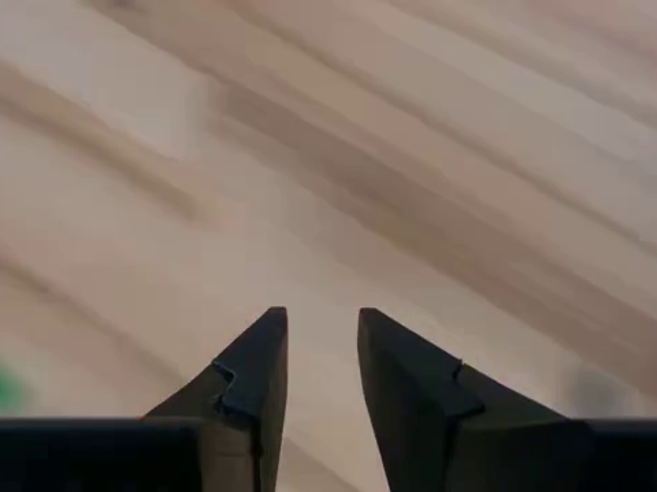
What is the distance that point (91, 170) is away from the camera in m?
0.211

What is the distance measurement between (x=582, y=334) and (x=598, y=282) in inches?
0.88

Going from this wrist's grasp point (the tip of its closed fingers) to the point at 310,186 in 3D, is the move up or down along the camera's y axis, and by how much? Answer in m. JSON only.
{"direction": "up", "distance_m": 0.045}

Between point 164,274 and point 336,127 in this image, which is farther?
point 164,274

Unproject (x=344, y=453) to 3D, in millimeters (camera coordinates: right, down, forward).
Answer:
(7, 100, 214)

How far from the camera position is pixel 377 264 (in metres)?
0.198

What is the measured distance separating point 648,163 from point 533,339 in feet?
0.262

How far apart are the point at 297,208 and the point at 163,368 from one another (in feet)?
0.360

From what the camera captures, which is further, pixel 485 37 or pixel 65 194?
pixel 65 194

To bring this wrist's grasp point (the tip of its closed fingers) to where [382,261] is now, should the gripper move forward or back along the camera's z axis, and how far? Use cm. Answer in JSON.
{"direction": "forward", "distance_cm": 8.8}

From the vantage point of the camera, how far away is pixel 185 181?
20.5 cm

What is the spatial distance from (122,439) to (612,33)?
207 millimetres

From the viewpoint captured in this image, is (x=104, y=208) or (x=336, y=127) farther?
(x=104, y=208)

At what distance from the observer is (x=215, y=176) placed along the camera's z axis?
0.203 metres

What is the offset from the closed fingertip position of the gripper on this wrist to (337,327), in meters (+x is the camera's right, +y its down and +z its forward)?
(0.004, 0.018, 0.096)

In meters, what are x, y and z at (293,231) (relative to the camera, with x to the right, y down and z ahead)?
(-0.016, -0.006, 0.201)

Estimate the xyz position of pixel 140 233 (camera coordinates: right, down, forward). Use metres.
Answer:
(-0.094, -0.006, 0.212)

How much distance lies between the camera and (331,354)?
20.7 centimetres

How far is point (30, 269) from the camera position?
0.740ft

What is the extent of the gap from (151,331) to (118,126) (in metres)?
0.103

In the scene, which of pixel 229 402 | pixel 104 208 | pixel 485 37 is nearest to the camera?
pixel 229 402

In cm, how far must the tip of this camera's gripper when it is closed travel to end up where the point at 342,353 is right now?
10.2

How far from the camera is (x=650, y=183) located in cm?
17.9

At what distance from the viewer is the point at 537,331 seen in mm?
193

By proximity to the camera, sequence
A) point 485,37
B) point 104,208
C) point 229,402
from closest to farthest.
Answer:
point 229,402, point 485,37, point 104,208

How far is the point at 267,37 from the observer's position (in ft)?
0.623

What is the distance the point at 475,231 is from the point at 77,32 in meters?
0.205
